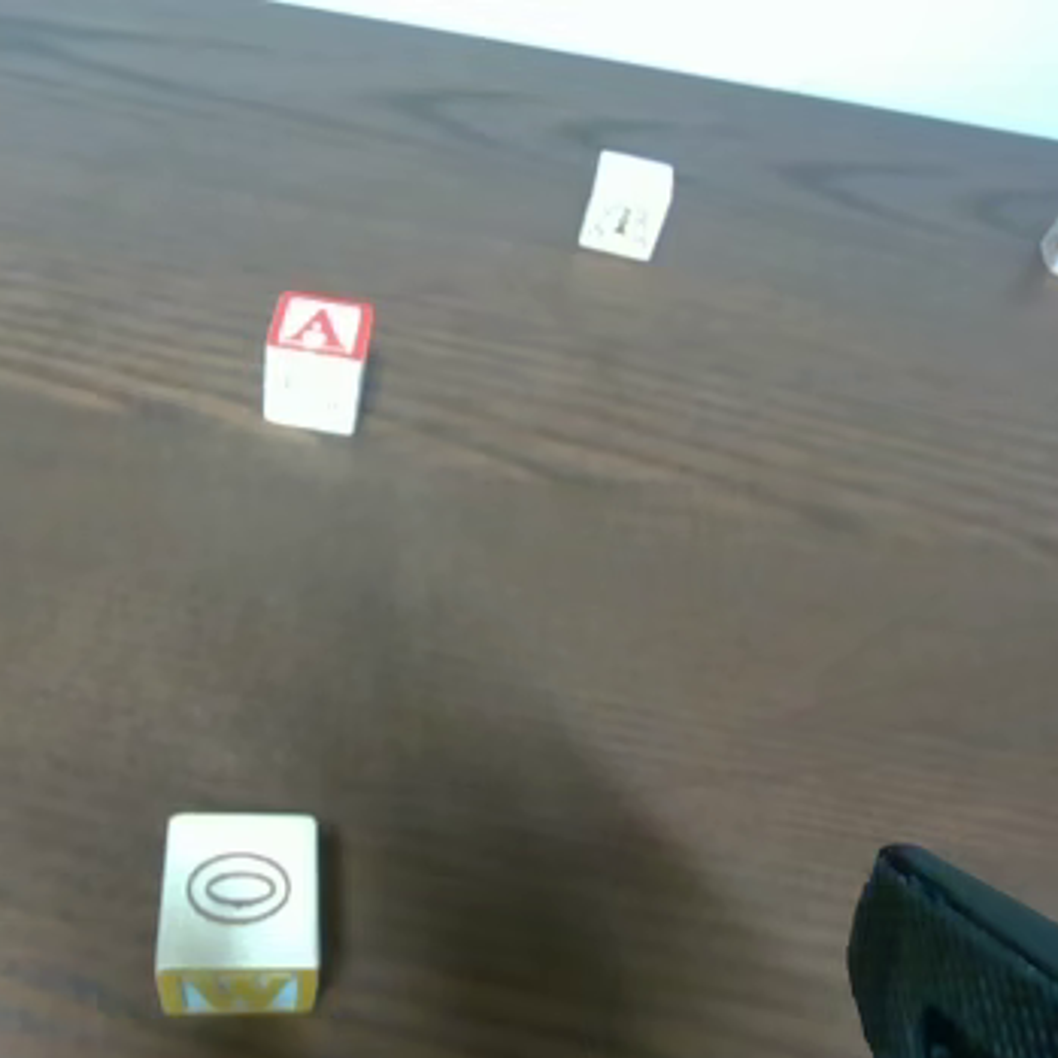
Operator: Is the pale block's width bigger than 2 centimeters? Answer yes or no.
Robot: Yes.
